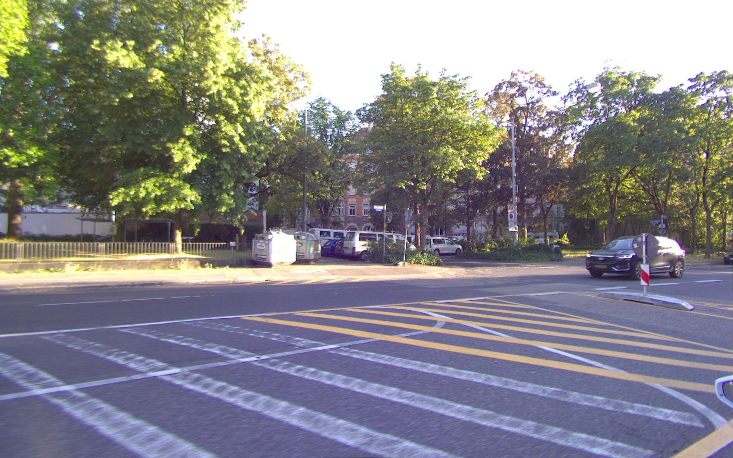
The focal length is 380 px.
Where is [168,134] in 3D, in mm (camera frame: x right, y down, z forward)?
(-8794, -4081, 16480)

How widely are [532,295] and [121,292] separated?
10678 millimetres

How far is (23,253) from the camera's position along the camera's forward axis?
1609 centimetres

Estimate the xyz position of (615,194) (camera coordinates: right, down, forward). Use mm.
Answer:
(24270, -3546, 37093)

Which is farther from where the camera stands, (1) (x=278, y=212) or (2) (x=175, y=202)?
(1) (x=278, y=212)

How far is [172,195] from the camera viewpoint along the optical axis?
16004 mm

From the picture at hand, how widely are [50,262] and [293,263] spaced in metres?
9.50

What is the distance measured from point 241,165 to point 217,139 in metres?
1.87

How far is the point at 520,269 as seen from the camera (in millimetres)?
18360

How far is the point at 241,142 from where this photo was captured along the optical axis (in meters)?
19.0

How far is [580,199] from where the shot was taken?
31.9 m

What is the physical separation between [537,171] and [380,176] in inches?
527

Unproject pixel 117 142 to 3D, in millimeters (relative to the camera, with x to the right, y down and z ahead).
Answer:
(-11466, -3902, 17124)

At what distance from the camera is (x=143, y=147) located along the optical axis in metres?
16.7

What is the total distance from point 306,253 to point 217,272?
5.56 metres

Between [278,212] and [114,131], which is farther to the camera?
[278,212]

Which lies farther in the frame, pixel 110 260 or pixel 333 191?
pixel 333 191

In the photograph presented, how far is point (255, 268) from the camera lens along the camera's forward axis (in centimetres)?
1595

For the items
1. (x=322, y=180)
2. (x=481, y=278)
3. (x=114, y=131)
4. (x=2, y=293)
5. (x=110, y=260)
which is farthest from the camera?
(x=322, y=180)

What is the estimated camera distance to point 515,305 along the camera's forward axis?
7.86 metres

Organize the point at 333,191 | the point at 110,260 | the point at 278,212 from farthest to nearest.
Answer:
the point at 278,212 > the point at 333,191 > the point at 110,260

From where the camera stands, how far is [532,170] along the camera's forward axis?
27063 millimetres

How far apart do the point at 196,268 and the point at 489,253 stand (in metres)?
21.1
